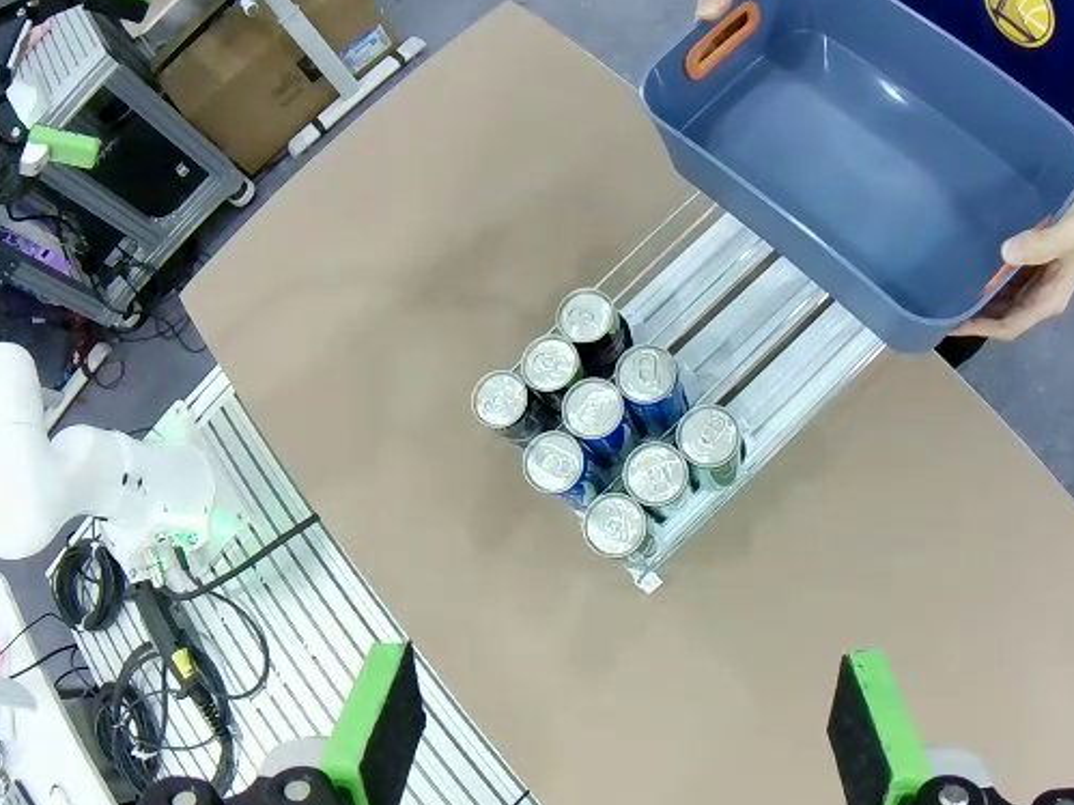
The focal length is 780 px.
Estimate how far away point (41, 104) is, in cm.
127.6
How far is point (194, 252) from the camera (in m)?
1.991
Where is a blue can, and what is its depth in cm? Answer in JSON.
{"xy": [595, 407], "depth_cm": 63.8}
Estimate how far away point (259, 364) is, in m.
0.867
